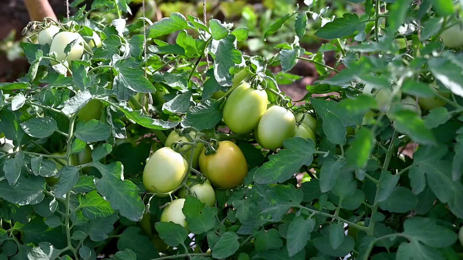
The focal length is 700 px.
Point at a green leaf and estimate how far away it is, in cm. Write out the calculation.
Pixel: (286, 161)
Edge pixels: (256, 182), (313, 142)
Apparent size = √((313 - 256)² + (182 - 142)²) = 70 px
Actual size ≈ 7.9 cm
Distance = focal length × actual size / apparent size = 700 × 7.9 / 70 = 79.0 cm
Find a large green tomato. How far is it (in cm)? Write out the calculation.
Pixel: (224, 165)
Edge pixels: (200, 154), (245, 176)
Apparent size = √((245 - 200)² + (176 - 154)²) = 50 px
Actual size ≈ 6.6 cm
Distance = focal length × actual size / apparent size = 700 × 6.6 / 50 = 92.4 cm
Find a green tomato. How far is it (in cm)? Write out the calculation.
Pixel: (244, 108)
Edge pixels: (233, 131), (254, 88)
Apparent size = √((254 - 233)² + (131 - 88)²) = 48 px
Actual size ≈ 6.4 cm
Distance = focal length × actual size / apparent size = 700 × 6.4 / 48 = 93.3 cm
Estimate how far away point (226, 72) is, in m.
0.900
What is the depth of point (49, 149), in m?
0.989
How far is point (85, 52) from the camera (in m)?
0.966
